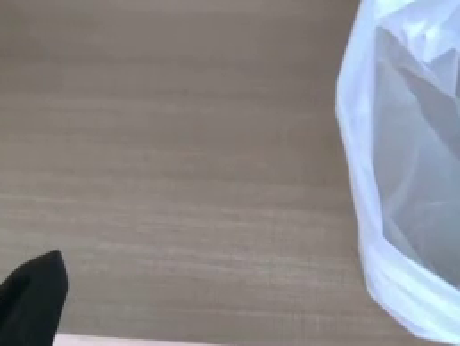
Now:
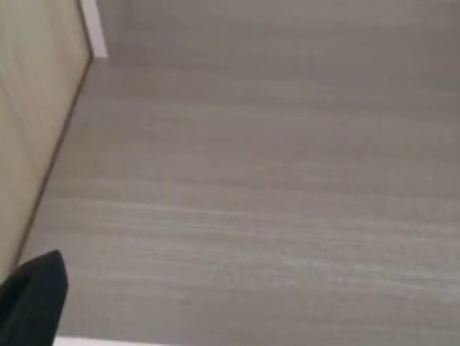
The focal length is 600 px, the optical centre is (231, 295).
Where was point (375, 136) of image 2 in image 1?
[216, 124]
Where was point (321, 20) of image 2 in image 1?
[187, 12]
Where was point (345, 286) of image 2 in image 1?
[155, 269]
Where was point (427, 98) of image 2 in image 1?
[275, 87]
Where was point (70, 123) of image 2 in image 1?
out of view
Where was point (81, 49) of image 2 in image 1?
out of view
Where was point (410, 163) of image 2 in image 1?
[246, 149]
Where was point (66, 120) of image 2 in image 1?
out of view
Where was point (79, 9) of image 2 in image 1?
out of view
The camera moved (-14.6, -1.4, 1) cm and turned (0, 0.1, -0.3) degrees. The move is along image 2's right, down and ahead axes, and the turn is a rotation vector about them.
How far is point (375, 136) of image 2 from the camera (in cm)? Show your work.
In image 1: (216, 124)
Lens distortion: small
Corrected for the turn = (216, 124) rotated by (0, -0.1, 0.3) degrees = (216, 124)
Shift in x = 216 - 375 = -159 px
Pixels from centre = 216 - 231 = -15 px
Depth = (focal length * move right - pixels from centre * move ahead) / shift = (600 * (-14.6) - (-15) * 1) / (-159) = (-8760 - (-15)) / (-159) = -8745 / (-159) = 55.0 cm
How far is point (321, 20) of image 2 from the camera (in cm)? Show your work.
In image 1: (187, 12)
Lens distortion: small
Corrected for the turn = (187, 12) rotated by (0, -0.1, 0.3) degrees = (187, 12)
Shift in x = 187 - 321 = -134 px
Pixels from centre = 187 - 231 = -44 px
Depth = (focal length * move right - pixels from centre * move ahead) / shift = (600 * (-14.6) - (-44) * 1) / (-134) = (-8760 - (-44)) / (-134) = -8716 / (-134) = 65.0 cm
